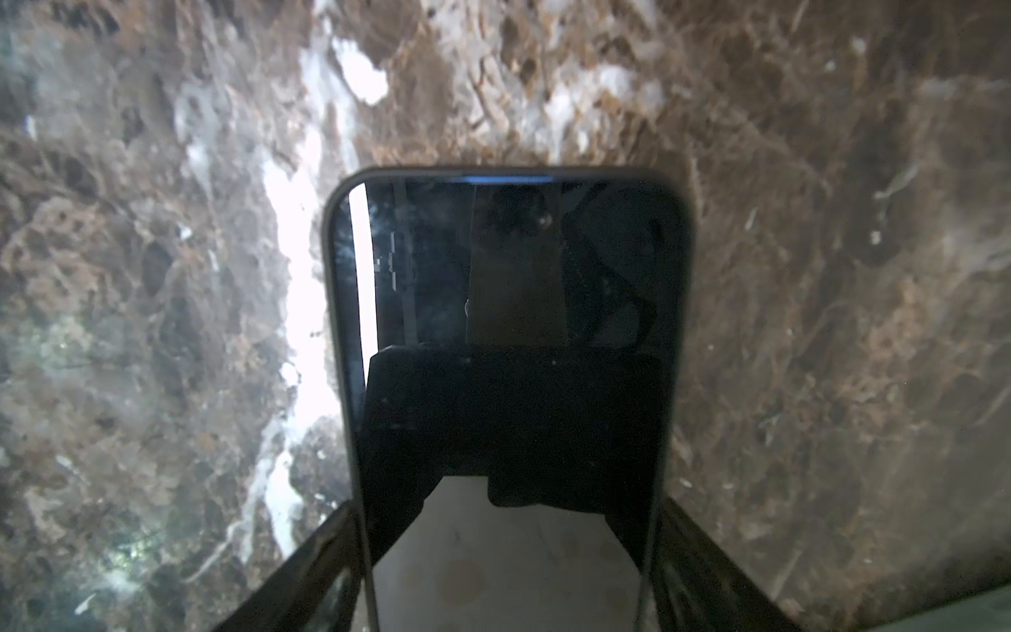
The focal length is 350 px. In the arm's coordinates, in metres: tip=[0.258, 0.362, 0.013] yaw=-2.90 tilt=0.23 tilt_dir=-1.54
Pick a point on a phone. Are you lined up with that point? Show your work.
Phone: pixel (508, 274)
Spot straight below the gripper: (501, 512)
Error right in the picture ≈ 0.001 m
Error up in the picture ≈ 0.059 m
Picture right, in the arm's axes = (cos(yaw), sin(yaw)) = (cos(-2.90), sin(-2.90)) = (-0.971, -0.239)
Picture up, in the arm's axes = (-sin(yaw), cos(yaw)) = (0.239, -0.971)
Move = error right × picture right + error up × picture up = 0.001 × (-0.971, -0.239) + 0.059 × (0.239, -0.971) = (0.013, -0.058) m
New position = tip + move = (0.258, 0.362) + (0.013, -0.058) = (0.271, 0.304) m
Distance to move = √(0.013² + (-0.058)²) = 0.059 m
Lined up (within 0.02 m)? 0.059 ≥ 0.02, so no
